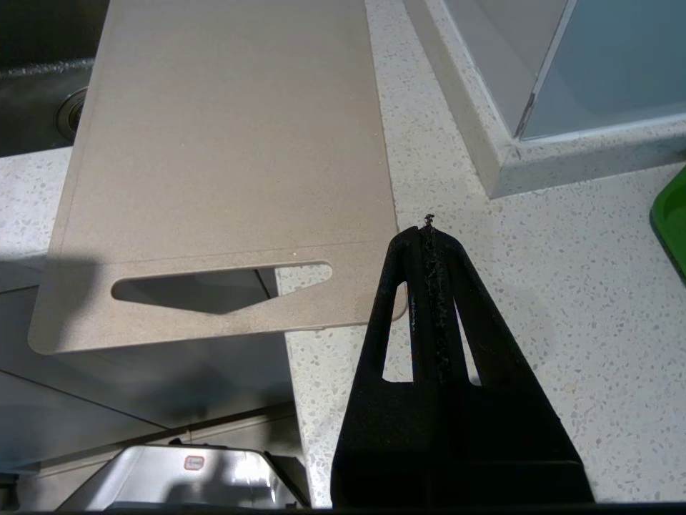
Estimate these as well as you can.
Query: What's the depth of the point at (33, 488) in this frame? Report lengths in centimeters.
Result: Somewhere near 108.1 cm.
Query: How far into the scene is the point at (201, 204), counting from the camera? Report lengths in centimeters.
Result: Maybe 35.5 cm.
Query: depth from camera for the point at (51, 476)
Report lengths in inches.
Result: 42.8 in from the camera.
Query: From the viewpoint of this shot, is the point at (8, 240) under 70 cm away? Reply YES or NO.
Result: YES
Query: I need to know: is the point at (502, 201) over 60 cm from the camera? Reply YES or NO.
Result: NO
